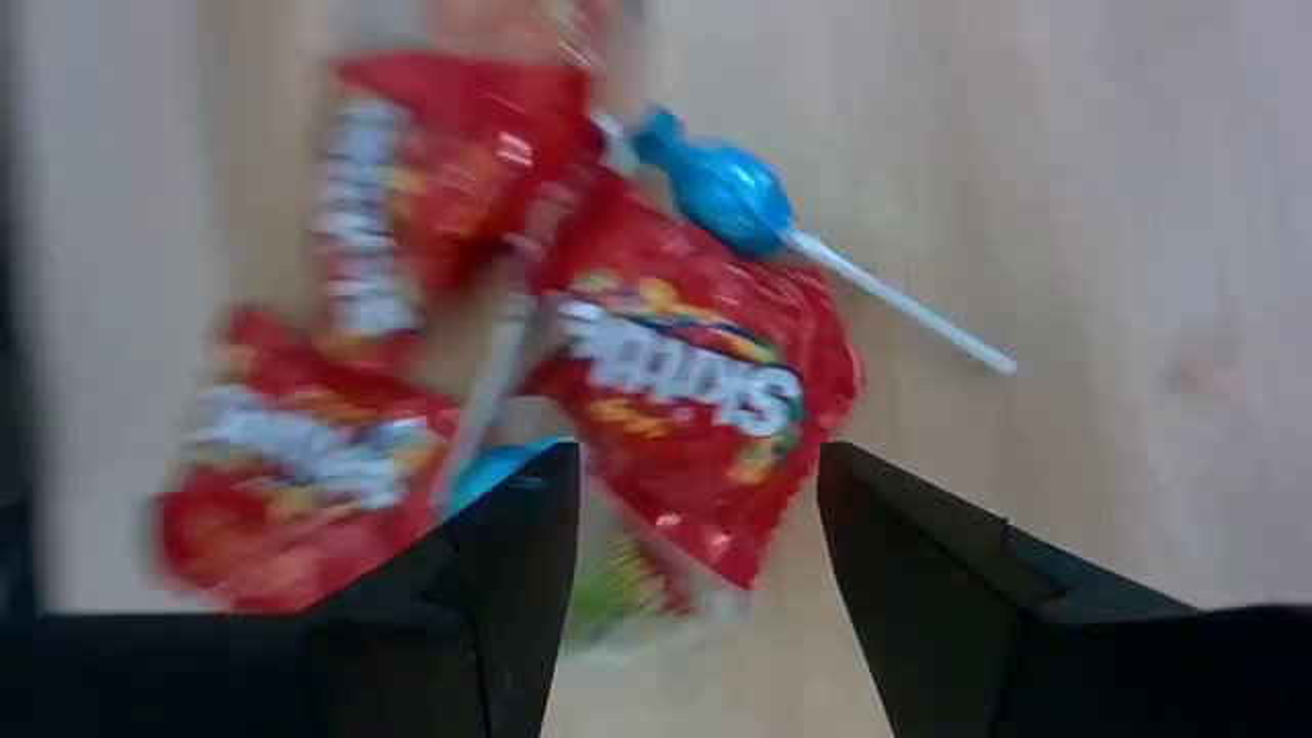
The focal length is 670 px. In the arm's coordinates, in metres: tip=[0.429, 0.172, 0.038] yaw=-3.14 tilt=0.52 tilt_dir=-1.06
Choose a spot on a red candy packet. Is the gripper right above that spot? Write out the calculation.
Red candy packet: pixel (704, 378)
Going straight down, the gripper lands at: (742, 466)
Gap right in the picture ≈ -0.007 m
Gap up in the picture ≈ 0.018 m
Picture right, in the arm's axes = (cos(yaw), sin(yaw)) = (cos(-3.14), sin(-3.14)) = (-1.000, -0.002)
Picture up, in the arm's axes = (-sin(yaw), cos(yaw)) = (0.002, -1.000)
Move = gap right × picture right + gap up × picture up = -0.007 × (-1.000, -0.002) + 0.018 × (0.002, -1.000) = (0.007, -0.018) m
Goal = tip + move = (0.429, 0.172) + (0.007, -0.018) = (0.436, 0.154) m
Length of the move = √(0.007² + (-0.018)²) = 0.019 m
Lined up (within 0.02 m)? 0.019 < 0.02, so yes
